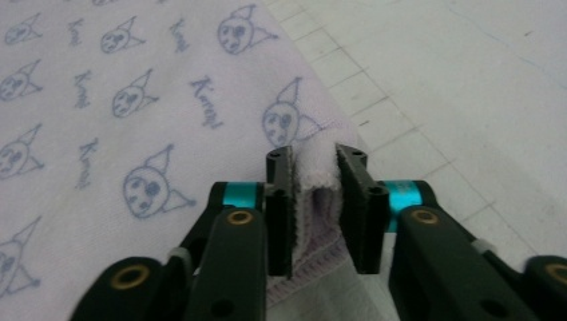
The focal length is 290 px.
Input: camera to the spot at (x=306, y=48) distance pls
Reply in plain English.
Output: It's roughly 15.0 centimetres from the lens.
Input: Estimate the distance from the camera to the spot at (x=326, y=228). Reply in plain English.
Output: Roughly 8.9 centimetres from the viewpoint.
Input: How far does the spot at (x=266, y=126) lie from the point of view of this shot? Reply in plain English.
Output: About 11.1 centimetres.
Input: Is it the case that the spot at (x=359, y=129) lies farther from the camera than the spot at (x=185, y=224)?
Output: Yes
